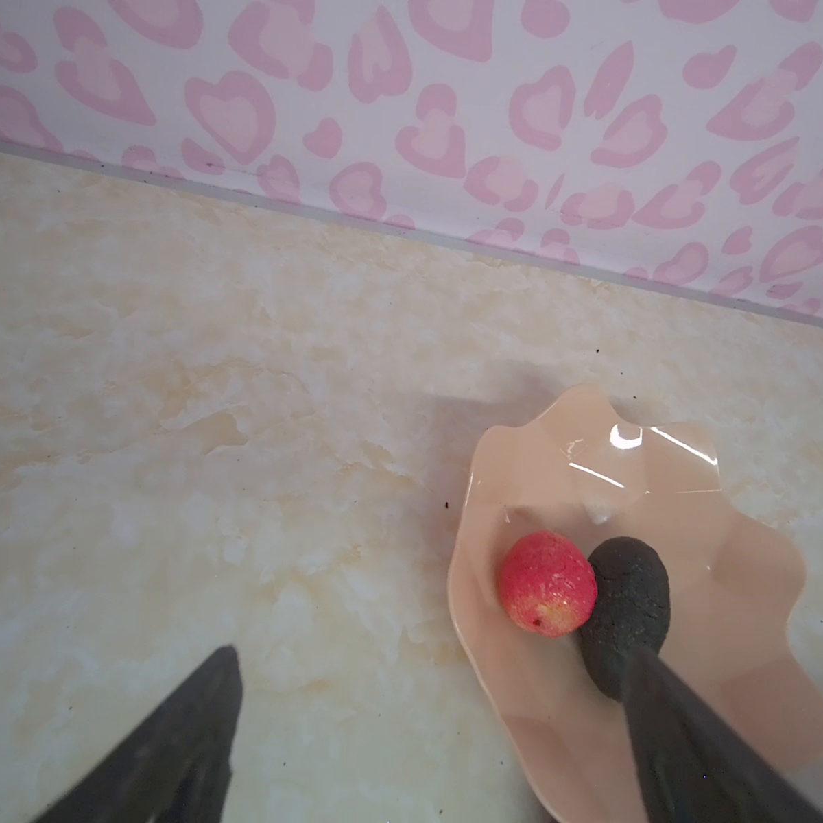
[INFO] the fruit bowl located at (628, 437) from gripper fingertips (centimetres): 29.9
